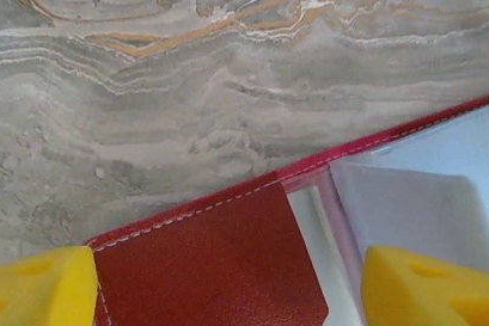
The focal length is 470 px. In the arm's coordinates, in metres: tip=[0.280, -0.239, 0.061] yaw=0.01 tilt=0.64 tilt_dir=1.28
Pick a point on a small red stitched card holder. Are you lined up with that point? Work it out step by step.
Small red stitched card holder: at (214, 285)
Where the gripper would land if it went straight down: (199, 243)
Error right in the picture ≈ 0.004 m
Error up in the picture ≈ -0.012 m
Picture right, in the arm's axes = (cos(yaw), sin(yaw)) = (cos(0.01), sin(0.01)) = (1.000, 0.010)
Picture up, in the arm's axes = (-sin(yaw), cos(yaw)) = (-0.010, 1.000)
Move = error right × picture right + error up × picture up = 0.004 × (1.000, 0.010) + (-0.012) × (-0.010, 1.000) = (0.004, -0.012) m
New position = tip + move = (0.280, -0.239) + (0.004, -0.012) = (0.284, -0.251) m
Length of the move = √(0.004² + (-0.012)²) = 0.013 m
Lined up (within 0.02 m)? 0.013 < 0.02, so yes
